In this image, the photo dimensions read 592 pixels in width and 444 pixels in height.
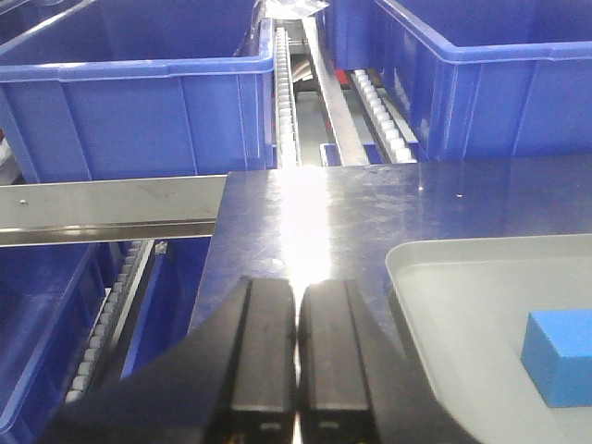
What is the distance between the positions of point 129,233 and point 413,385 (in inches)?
24.20

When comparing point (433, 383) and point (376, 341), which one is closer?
point (376, 341)

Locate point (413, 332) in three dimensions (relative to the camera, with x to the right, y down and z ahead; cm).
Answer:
(8.3, 8.4, 29.7)

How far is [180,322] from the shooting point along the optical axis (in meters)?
1.152

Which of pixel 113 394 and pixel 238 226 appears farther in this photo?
pixel 238 226

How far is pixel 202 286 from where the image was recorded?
37.0 cm

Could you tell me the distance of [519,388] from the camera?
0.864 feet

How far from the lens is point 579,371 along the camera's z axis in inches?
8.39

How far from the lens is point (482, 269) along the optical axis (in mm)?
367

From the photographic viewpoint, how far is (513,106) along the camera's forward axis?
54.5 centimetres

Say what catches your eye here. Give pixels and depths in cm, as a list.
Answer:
- blue block (561,357): 21.0 cm
- tray (463,296): 33.8 cm

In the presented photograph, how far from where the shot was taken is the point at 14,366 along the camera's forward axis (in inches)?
39.38

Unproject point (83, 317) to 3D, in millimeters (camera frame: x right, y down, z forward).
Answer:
(-470, 267, 1064)

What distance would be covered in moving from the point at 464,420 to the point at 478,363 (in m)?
0.041

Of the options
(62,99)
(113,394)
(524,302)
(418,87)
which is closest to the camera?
(113,394)

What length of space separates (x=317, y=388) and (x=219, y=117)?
0.499 meters

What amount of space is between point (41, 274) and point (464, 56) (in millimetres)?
1094

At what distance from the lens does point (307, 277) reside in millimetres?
377
